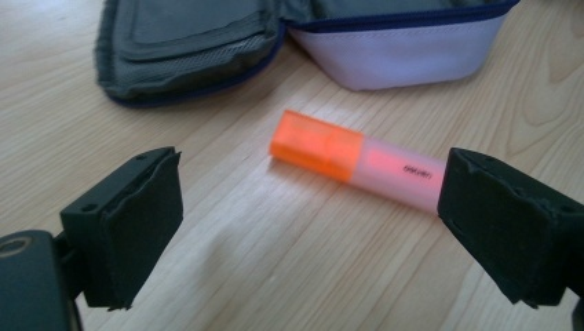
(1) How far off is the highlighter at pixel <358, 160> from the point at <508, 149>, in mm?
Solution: Approximately 92 mm.
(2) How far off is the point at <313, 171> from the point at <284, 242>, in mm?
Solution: Approximately 37 mm.
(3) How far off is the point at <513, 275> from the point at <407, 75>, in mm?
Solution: Approximately 121 mm.
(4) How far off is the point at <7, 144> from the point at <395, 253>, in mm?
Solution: Approximately 193 mm.
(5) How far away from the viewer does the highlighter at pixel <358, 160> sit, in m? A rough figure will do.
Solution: It's 0.13 m away.
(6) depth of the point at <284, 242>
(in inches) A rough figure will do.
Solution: Somewhere near 5 in.
